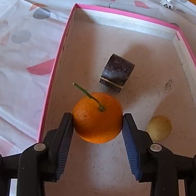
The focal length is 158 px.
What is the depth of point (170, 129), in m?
0.137
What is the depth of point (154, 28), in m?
0.249
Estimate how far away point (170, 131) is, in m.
0.137
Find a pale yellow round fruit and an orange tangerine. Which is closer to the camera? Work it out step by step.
Pale yellow round fruit: at (160, 128), depth ~ 13.5 cm
Orange tangerine: at (97, 117), depth ~ 10.8 cm
Depths: 10.8 < 13.5
Closer: orange tangerine
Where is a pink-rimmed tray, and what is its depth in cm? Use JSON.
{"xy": [57, 61], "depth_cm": 15.5}
